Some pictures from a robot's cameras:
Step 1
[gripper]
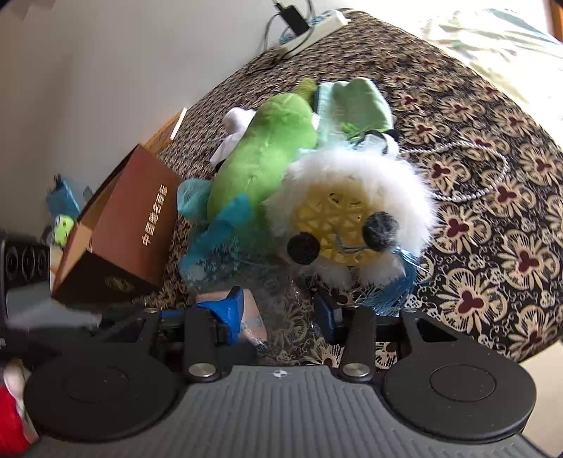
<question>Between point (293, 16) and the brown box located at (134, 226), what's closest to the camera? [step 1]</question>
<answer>The brown box located at (134, 226).</answer>
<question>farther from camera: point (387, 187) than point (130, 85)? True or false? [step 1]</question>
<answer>False.</answer>
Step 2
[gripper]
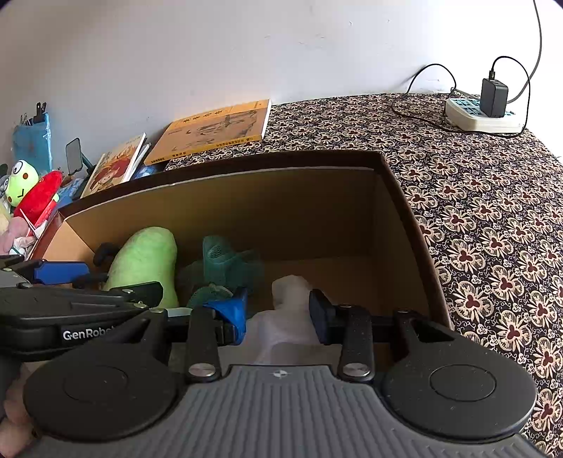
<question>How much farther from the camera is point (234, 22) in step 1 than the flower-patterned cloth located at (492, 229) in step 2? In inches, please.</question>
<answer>12.3 inches.</answer>
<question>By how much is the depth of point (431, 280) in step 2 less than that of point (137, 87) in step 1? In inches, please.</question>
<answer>21.2 inches.</answer>
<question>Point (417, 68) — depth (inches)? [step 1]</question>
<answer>9.2 inches.</answer>
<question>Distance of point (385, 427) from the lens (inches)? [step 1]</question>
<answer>1.5 inches.</answer>
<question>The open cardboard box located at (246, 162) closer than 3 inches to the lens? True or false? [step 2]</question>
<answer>False.</answer>
